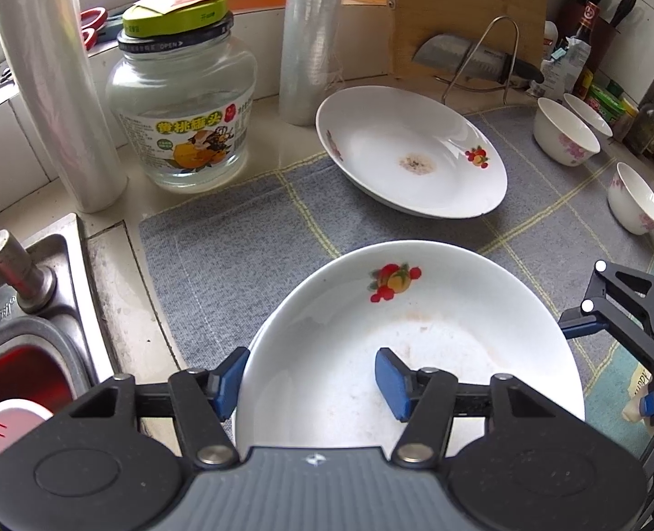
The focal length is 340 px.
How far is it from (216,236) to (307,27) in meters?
0.193

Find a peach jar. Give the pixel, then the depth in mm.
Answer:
[182, 118], 192 mm

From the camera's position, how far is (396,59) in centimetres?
29.5

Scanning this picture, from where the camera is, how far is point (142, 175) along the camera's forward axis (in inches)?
10.47

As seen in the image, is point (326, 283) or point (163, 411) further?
point (326, 283)

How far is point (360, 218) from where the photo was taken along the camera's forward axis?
26.3 cm

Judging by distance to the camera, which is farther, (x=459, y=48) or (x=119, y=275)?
(x=459, y=48)

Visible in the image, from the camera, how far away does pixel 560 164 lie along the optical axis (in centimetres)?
38.1

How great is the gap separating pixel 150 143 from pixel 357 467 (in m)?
0.235

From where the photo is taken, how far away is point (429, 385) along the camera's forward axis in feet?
0.312

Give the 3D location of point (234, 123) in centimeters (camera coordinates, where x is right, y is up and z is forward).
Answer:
(-6.7, 10.5, 22.8)

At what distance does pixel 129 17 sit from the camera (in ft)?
0.467

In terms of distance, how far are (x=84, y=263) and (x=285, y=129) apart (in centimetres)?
22.3

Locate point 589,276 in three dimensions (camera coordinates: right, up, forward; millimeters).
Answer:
(276, -9, 279)

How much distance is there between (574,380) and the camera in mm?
142

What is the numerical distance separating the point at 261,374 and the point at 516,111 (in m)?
0.526

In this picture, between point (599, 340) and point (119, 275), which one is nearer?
point (119, 275)

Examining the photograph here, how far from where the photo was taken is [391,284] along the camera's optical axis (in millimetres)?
179

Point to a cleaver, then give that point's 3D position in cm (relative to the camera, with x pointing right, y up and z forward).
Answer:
(474,63), at (18.7, 25.3, 34.1)

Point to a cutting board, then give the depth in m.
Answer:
(464, 8), 0.286 m
